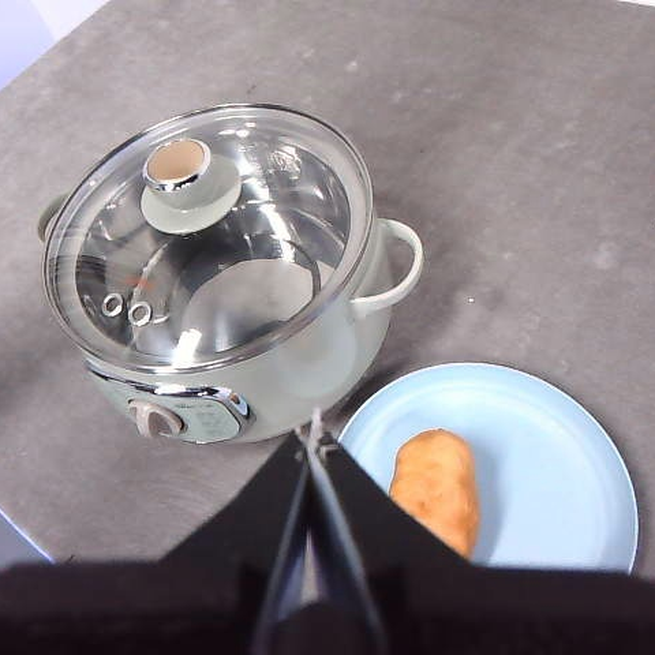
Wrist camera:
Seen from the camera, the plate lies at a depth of 42.4 cm.
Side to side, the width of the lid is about 23.7 cm.
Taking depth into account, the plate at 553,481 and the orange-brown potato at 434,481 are 9.5 cm apart.
